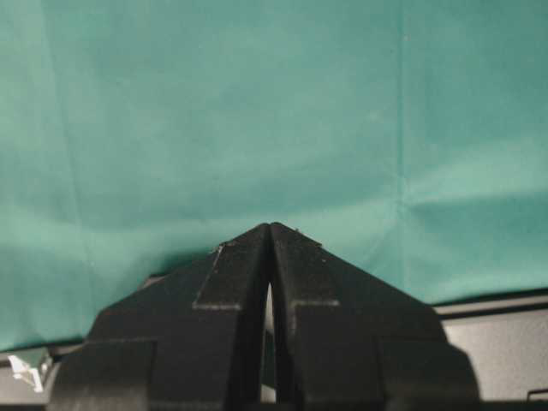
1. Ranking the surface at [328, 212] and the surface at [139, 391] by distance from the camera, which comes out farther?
the surface at [328, 212]
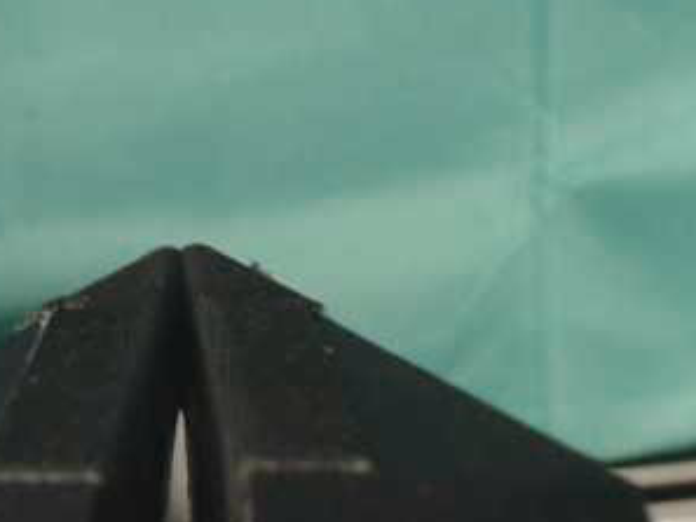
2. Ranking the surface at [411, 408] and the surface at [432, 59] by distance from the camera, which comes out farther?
the surface at [432, 59]
